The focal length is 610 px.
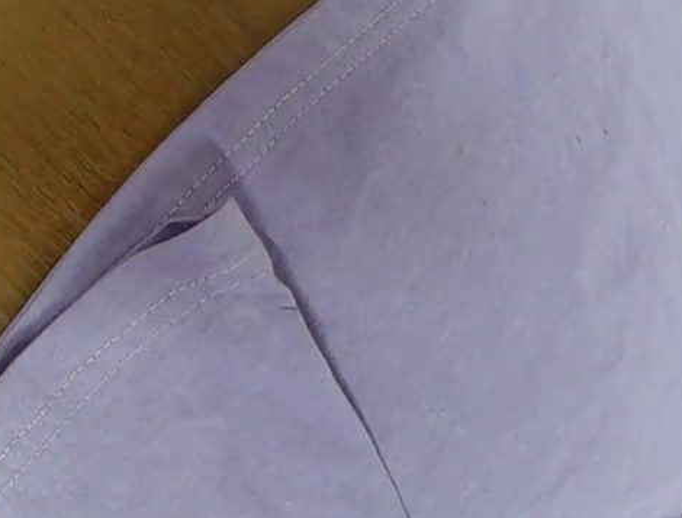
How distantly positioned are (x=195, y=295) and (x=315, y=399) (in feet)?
0.155

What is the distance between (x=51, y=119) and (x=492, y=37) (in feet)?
0.458

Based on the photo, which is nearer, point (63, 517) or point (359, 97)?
point (63, 517)

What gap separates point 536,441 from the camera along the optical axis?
21.1 cm

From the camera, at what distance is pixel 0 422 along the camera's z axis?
0.137 metres

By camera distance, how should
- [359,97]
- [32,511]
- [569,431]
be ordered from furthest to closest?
1. [569,431]
2. [359,97]
3. [32,511]

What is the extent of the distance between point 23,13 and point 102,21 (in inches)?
0.88

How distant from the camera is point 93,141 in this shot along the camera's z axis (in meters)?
0.146

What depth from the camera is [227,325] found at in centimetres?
16.1

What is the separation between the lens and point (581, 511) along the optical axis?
8.92 inches

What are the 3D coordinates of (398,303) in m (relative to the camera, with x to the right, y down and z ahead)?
(0.017, 0.013, 0.183)

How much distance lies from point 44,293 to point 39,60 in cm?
6.1

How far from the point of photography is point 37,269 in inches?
5.58

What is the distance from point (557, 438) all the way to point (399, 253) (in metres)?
0.101

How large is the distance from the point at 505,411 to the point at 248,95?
0.135 m

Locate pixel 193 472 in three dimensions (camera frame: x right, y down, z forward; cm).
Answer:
(-4.2, 5.9, 16.0)

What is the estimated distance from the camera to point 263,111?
162 millimetres

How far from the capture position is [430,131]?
0.184m

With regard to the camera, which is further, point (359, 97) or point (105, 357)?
point (359, 97)

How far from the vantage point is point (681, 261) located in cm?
24.2

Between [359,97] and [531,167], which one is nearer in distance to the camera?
[359,97]

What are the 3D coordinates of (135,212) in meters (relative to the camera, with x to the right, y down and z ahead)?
(-0.052, -0.013, 0.151)

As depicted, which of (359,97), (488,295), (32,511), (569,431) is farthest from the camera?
(569,431)
